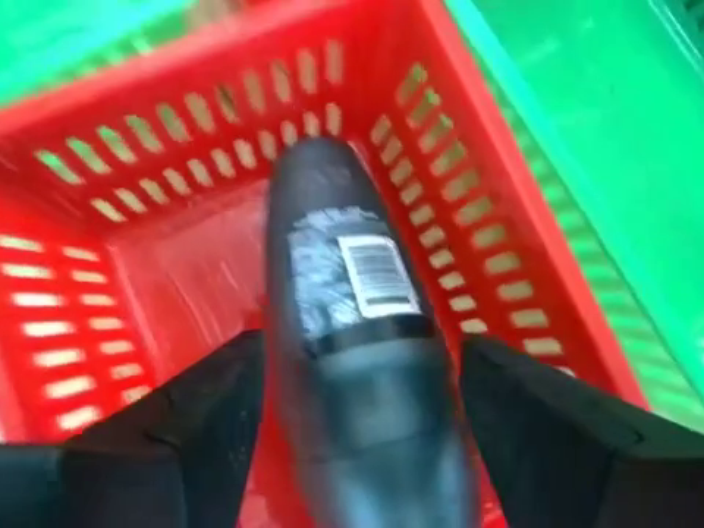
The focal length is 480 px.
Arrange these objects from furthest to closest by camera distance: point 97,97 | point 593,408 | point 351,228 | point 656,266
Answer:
1. point 656,266
2. point 351,228
3. point 97,97
4. point 593,408

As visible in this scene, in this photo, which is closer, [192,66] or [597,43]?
[192,66]

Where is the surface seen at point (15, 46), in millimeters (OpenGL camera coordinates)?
(-113, 73, -152)

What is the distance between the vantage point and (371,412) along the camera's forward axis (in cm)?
10.1

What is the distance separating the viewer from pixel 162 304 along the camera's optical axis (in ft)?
0.46

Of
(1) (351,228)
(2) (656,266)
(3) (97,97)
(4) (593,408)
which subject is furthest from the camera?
(2) (656,266)

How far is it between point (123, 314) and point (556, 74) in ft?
0.54

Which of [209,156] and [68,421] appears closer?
[68,421]

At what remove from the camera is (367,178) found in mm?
135

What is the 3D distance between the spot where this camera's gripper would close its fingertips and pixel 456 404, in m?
0.02

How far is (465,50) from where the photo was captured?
0.11 meters

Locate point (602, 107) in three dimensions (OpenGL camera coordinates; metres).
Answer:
(0.086, 0.054, -0.171)

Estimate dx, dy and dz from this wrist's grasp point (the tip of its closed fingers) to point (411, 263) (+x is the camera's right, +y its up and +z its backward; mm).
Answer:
(13, 19, -17)

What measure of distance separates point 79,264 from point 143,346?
3.0cm

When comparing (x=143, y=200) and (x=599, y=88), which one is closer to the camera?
(x=143, y=200)

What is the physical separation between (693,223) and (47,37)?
0.740 feet

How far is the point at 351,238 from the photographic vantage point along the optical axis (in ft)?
0.39

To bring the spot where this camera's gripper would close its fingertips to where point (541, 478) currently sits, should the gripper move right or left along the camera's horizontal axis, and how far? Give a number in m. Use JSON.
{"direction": "right", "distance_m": 0.027}

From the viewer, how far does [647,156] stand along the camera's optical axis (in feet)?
0.56

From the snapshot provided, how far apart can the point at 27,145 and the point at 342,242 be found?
72 mm

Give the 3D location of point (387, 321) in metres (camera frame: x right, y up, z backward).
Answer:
(0.008, -0.013, -0.107)

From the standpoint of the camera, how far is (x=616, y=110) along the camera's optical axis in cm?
17.1

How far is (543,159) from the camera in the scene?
0.11m

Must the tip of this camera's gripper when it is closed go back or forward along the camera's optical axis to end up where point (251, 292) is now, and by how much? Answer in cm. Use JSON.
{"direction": "forward", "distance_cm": 3.4}

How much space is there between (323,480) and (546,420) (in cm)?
5.2

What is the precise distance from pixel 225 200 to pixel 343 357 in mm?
70

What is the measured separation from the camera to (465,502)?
103 millimetres
